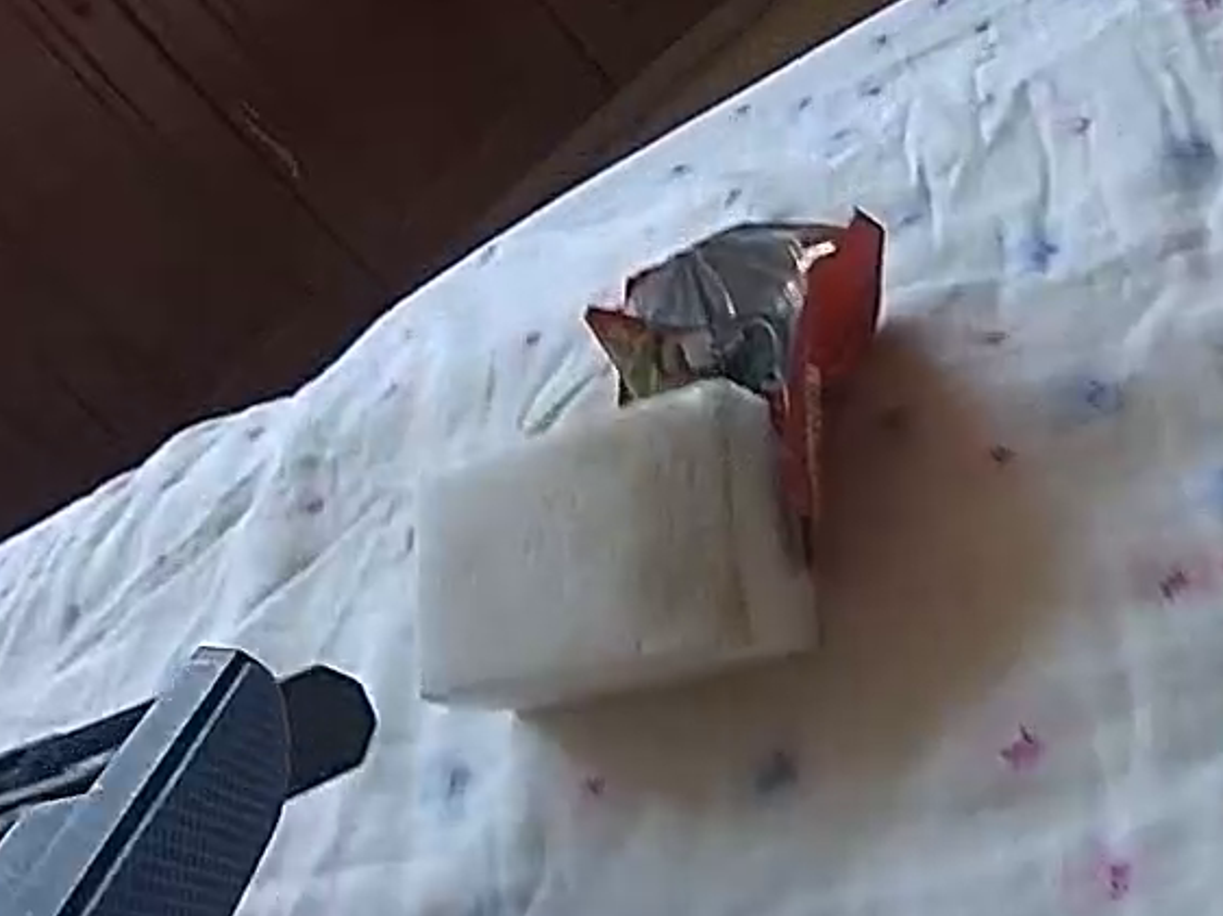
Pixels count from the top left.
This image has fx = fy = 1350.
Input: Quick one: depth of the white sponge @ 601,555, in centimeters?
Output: 24.3 centimeters.
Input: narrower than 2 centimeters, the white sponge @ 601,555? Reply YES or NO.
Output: NO.
